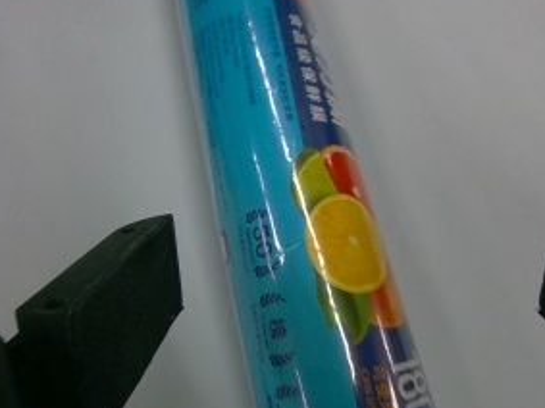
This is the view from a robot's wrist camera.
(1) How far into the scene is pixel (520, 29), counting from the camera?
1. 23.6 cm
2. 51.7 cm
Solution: 1.
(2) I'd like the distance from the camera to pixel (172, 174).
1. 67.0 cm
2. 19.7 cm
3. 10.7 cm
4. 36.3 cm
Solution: 2.
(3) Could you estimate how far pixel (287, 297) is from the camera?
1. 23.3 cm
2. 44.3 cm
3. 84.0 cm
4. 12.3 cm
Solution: 4.
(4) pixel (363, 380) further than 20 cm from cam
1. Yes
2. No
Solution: 2.
